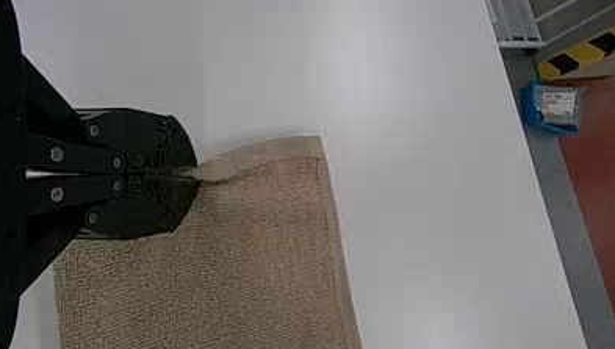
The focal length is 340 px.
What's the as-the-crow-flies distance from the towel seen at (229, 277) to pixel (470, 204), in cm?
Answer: approximately 21.9 cm
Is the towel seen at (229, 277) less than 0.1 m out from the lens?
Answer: no
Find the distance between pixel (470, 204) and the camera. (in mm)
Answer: approximately 302 mm
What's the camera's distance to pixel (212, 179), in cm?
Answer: approximately 21.2 cm
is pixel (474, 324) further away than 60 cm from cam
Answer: no
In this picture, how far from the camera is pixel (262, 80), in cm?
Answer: approximately 24.5 cm
